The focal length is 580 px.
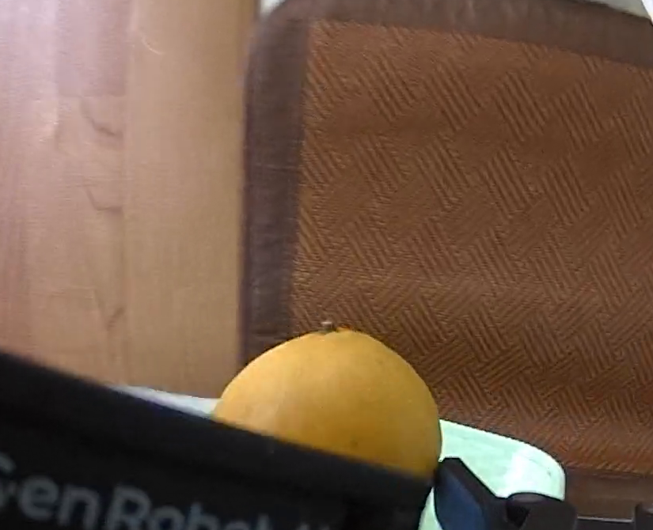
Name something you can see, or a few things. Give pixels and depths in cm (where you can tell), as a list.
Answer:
- orange (338, 396): 12.1 cm
- green box (503, 479)
- black strap (61, 503)

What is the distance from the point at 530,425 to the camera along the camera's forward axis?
14.96 inches

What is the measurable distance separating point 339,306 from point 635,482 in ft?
0.767

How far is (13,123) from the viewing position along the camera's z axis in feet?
1.332

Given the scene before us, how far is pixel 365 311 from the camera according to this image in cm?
38.3

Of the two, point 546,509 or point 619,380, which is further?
point 619,380

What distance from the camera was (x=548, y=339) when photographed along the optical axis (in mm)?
371

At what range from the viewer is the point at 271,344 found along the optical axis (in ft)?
1.315

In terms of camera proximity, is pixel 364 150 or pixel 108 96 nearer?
pixel 364 150

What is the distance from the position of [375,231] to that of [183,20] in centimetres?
19.6

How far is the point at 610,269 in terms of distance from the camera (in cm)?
36.0

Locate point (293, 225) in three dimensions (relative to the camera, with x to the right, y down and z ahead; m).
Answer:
(-0.021, -0.026, 0.379)

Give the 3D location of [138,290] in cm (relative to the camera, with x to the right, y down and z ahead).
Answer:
(-13.8, 1.7, 41.8)

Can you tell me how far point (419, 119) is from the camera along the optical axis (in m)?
0.350

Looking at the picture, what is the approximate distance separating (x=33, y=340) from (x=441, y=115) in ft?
1.158

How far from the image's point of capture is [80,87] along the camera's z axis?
0.394m

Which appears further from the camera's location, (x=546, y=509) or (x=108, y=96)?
(x=108, y=96)

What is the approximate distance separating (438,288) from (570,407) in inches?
5.05
